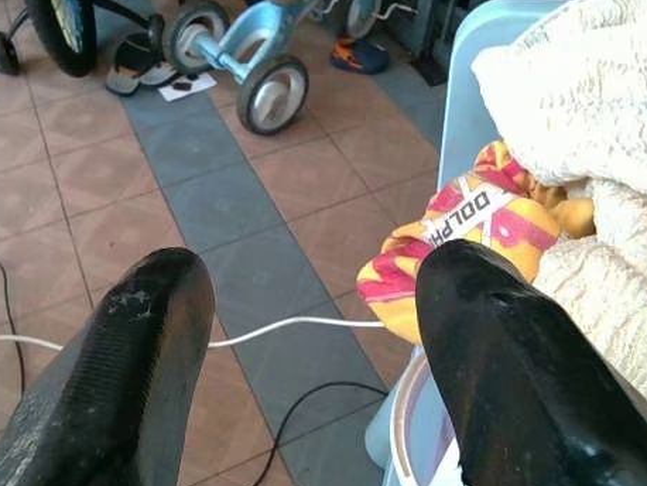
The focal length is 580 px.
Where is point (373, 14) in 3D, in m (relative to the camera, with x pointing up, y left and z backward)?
(0.543, -0.118, -1.377)

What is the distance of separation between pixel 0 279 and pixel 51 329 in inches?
6.22

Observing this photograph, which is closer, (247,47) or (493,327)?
(493,327)

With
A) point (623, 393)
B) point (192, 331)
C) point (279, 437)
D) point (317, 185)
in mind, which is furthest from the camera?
point (317, 185)

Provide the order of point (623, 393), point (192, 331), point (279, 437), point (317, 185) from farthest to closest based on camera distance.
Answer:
point (317, 185) > point (279, 437) > point (192, 331) > point (623, 393)

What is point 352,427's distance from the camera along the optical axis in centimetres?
89.6

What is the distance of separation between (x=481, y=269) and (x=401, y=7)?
1.376 m

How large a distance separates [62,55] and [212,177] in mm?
416

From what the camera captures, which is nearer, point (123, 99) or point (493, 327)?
point (493, 327)

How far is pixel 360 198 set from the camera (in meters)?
1.148

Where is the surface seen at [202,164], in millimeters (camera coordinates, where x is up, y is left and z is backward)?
(163, 251, -1182)

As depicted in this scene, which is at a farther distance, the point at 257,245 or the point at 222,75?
the point at 222,75

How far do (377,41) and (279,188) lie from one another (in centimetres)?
52.1

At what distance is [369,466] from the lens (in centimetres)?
86.7

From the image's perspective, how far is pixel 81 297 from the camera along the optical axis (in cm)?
98.8

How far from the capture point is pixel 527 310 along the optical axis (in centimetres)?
7.2

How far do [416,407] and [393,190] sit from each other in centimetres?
84.1

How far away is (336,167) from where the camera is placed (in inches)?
46.97

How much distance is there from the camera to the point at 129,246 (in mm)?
1057

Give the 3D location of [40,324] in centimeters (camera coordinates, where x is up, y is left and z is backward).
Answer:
(-14.0, 48.8, -95.5)

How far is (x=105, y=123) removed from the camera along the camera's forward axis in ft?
4.086

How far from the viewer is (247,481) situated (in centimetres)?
84.2

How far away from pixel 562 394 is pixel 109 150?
1251mm
